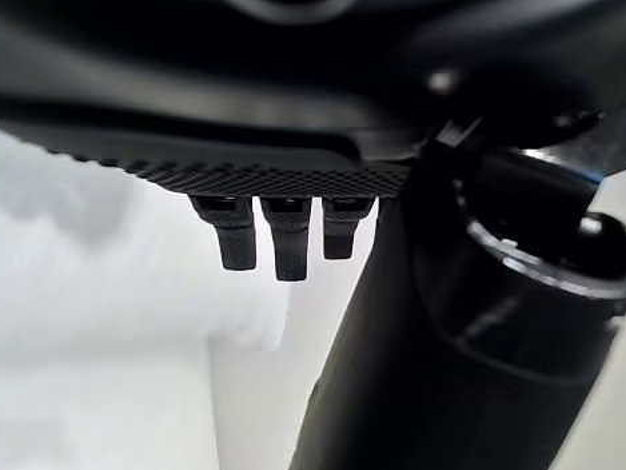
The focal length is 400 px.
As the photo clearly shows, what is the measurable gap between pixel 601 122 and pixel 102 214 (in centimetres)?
28.9

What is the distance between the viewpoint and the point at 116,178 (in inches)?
11.26

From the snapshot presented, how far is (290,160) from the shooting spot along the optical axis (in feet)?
0.234

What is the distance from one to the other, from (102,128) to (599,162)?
0.076 meters

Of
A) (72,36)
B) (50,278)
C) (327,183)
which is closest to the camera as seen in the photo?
(72,36)

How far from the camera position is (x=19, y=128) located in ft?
0.219

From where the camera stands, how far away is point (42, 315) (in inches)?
10.52

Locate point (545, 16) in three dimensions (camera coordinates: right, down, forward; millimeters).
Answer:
(30, -28, 50)

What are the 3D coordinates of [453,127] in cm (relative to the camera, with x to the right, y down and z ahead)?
(2.2, -1.7, 6.2)

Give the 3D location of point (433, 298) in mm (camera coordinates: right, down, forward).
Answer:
(19, 10, 62)

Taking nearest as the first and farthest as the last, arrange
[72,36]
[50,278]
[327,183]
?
1. [72,36]
2. [327,183]
3. [50,278]

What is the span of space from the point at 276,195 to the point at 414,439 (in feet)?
0.185

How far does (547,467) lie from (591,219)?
45 millimetres

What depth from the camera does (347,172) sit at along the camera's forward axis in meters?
0.075

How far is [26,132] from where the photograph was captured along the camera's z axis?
0.221 feet

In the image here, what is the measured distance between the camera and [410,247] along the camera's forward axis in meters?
0.066

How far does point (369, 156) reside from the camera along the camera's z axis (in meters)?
0.069

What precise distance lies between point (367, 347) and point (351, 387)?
0.010 m

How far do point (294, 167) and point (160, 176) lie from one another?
2.7cm

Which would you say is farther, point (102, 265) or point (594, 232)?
point (102, 265)

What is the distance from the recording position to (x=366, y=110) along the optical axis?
61 millimetres

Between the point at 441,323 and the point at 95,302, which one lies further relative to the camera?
the point at 95,302
